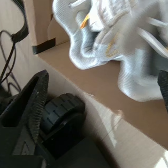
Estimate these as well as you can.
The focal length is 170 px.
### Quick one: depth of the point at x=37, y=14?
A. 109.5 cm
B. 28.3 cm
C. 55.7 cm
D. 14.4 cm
B.

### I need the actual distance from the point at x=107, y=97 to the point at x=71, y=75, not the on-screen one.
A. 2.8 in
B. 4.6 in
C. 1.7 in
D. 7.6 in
A.

